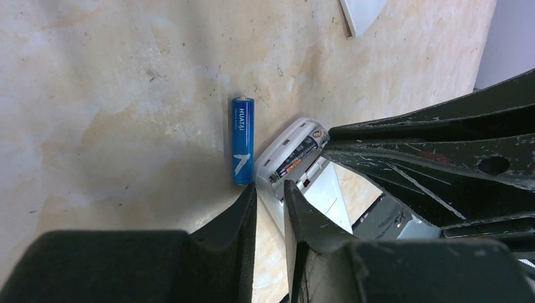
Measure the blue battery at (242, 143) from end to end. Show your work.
Actual size ~ 4.3 cm
Edge pixels: (242, 96), (242, 184)
Size in pixels = 184 - 96 = 88 px
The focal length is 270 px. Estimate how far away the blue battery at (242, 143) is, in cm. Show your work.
Distance = focal length * actual size / size in pixels = 270 * 4.3 / 88 = 13.2 cm
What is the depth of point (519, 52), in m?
0.54
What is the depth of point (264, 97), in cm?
14.3
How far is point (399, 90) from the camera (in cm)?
27.5
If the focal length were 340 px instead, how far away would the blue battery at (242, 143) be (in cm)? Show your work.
Distance = focal length * actual size / size in pixels = 340 * 4.3 / 88 = 16.6 cm
